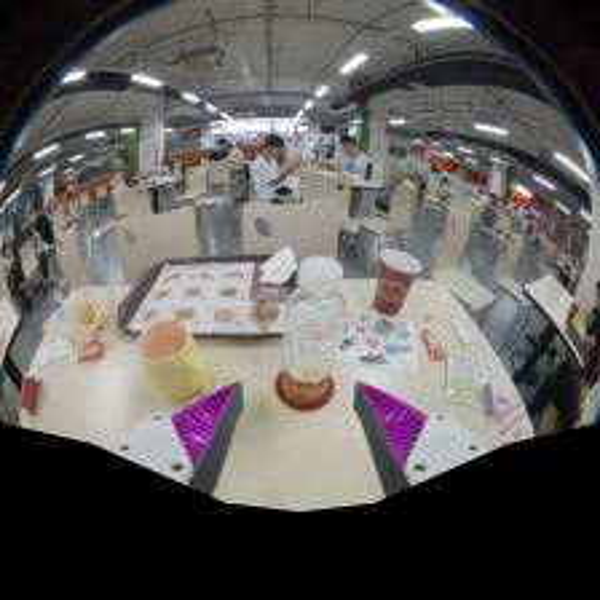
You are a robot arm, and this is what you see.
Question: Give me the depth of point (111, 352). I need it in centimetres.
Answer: roughly 34.1cm

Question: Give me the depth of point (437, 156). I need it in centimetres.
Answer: roughly 577.1cm

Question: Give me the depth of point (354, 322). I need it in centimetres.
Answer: roughly 46.0cm

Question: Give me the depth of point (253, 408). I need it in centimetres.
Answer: roughly 30.3cm

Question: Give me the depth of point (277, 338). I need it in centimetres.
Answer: roughly 41.6cm

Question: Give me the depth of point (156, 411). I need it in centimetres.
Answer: roughly 27.3cm

